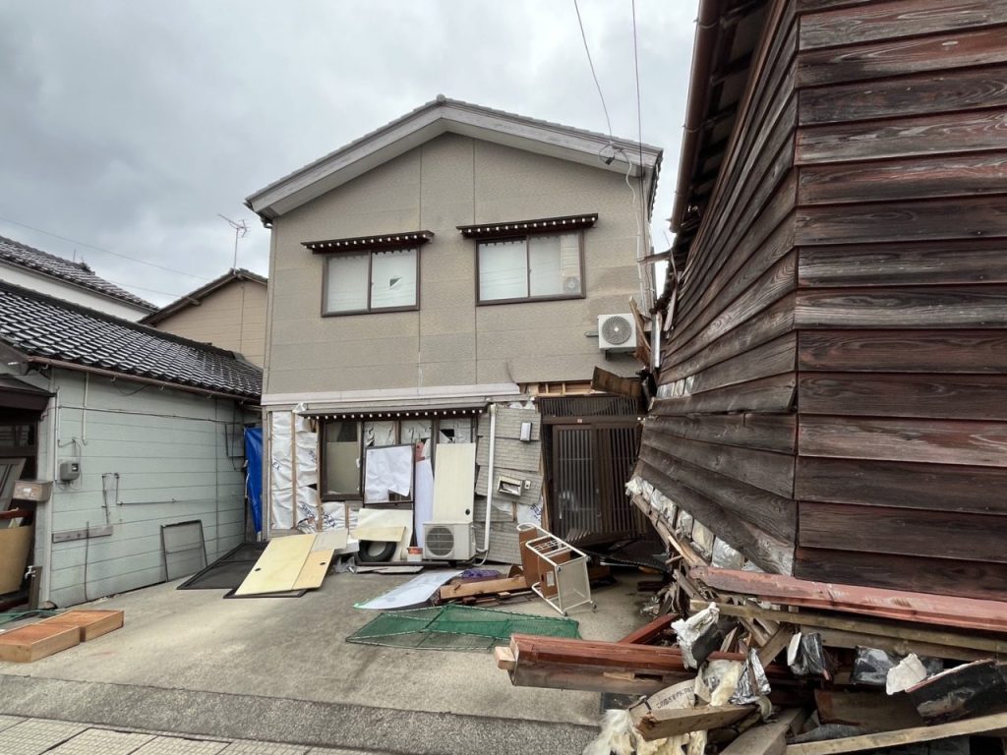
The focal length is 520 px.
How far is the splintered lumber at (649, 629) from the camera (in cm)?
375.8
